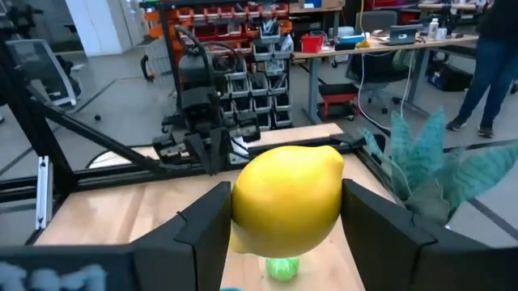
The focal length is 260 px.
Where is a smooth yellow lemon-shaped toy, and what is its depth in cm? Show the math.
Pixel: (286, 192)
Edge pixels: (286, 257), (288, 146)
Size in the image = sqrt((288 - 286)^2 + (257 - 146)^2) = 111 px
Physical size: about 4.2 cm
Depth = focal length * physical size / size in the image = 260 * 4.2 / 111 = 9.8 cm
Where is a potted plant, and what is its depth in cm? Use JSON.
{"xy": [438, 179], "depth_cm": 28.7}
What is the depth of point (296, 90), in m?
3.346
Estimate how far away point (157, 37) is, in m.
2.418
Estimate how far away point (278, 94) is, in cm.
220.5
